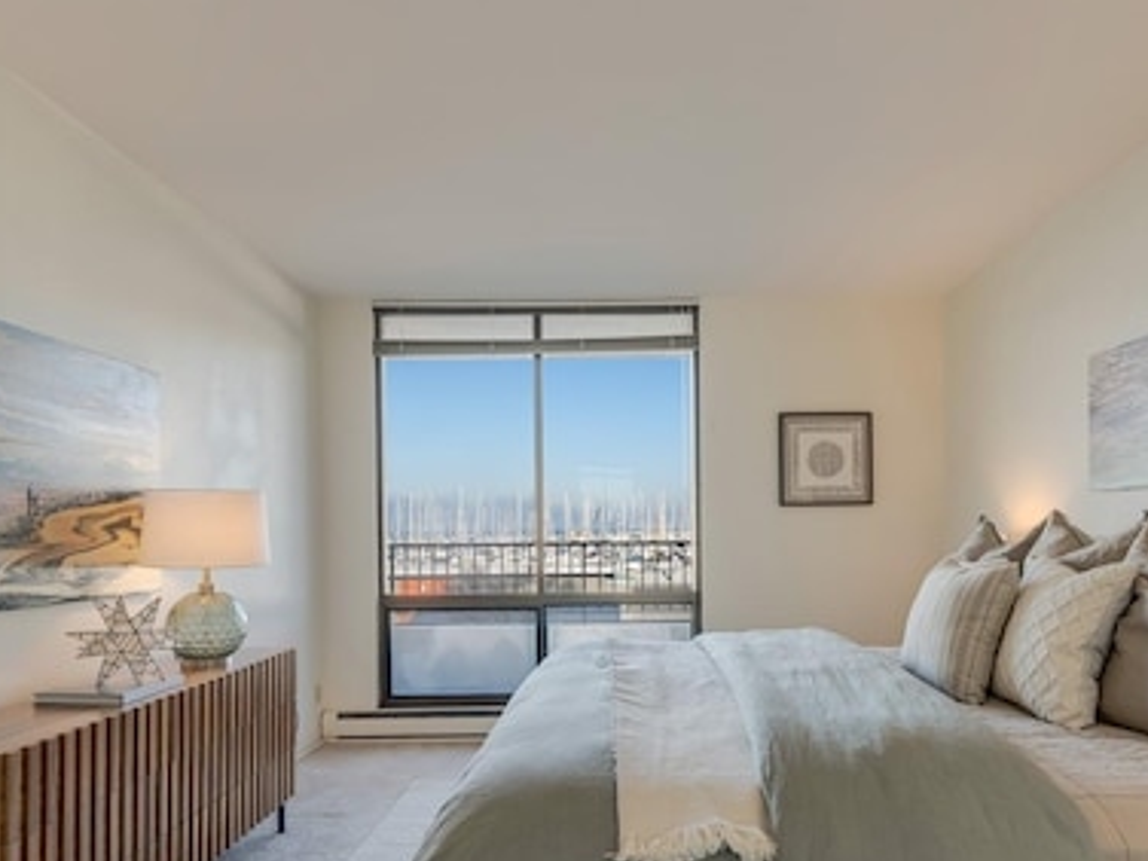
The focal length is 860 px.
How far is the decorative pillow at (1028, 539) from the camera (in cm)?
302.1
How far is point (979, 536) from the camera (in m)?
3.266
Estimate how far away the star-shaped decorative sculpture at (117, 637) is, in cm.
252.0
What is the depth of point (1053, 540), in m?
2.785
